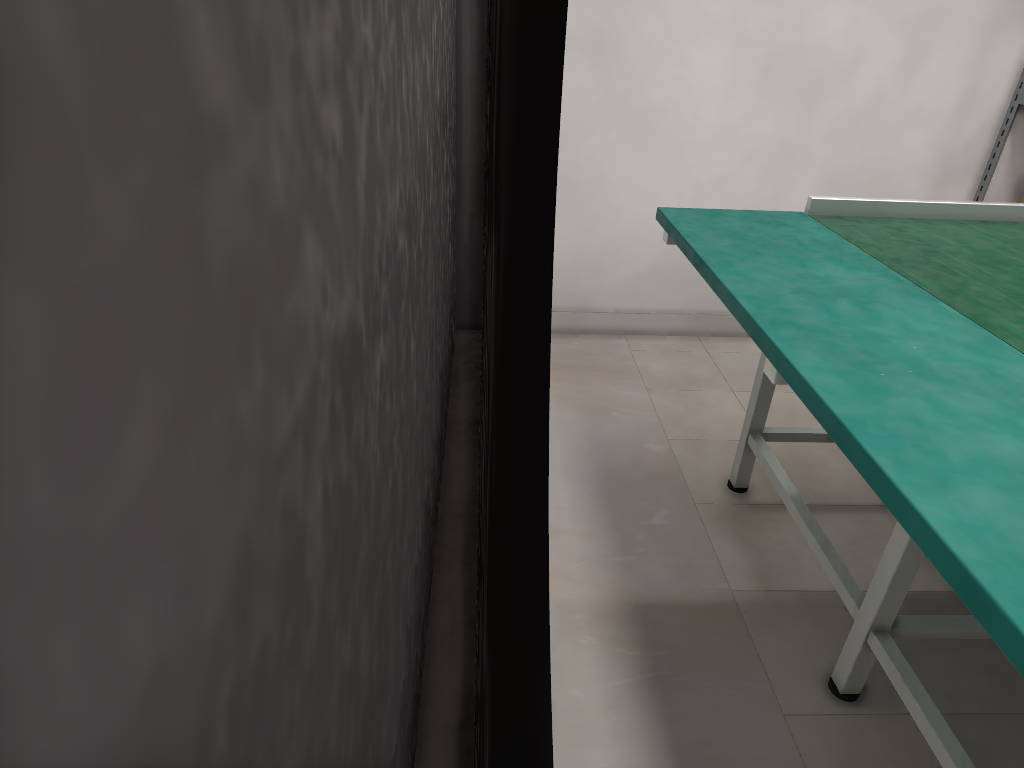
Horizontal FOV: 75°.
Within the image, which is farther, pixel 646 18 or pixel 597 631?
pixel 646 18

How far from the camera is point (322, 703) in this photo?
0.429 meters

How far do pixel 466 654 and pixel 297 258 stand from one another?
1132 mm

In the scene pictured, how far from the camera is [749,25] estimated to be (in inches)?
83.87

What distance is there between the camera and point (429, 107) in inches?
46.02

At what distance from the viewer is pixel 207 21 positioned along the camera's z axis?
0.232 metres

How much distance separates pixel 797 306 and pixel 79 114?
97.3cm

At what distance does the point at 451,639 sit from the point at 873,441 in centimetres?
94.8

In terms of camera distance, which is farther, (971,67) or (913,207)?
(971,67)

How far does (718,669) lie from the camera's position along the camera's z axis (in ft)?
4.274

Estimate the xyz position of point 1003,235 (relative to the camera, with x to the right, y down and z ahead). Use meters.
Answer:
(1.019, -0.308, 1.370)

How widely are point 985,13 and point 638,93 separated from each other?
1130 mm

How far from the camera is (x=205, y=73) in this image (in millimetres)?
231

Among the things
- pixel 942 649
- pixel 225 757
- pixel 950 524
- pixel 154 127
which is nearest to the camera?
pixel 154 127

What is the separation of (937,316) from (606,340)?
165.0 centimetres

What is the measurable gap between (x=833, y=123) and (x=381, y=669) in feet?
7.720

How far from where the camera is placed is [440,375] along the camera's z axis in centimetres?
164.8

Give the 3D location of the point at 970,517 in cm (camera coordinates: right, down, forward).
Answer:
(39.5, 11.5, 56.9)

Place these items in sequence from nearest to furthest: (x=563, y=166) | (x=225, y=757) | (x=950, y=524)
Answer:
1. (x=225, y=757)
2. (x=950, y=524)
3. (x=563, y=166)

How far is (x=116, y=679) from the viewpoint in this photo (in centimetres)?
18.1

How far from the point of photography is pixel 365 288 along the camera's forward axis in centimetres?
55.9

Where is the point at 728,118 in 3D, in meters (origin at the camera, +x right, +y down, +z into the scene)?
(0.743, -0.911, 2.268)
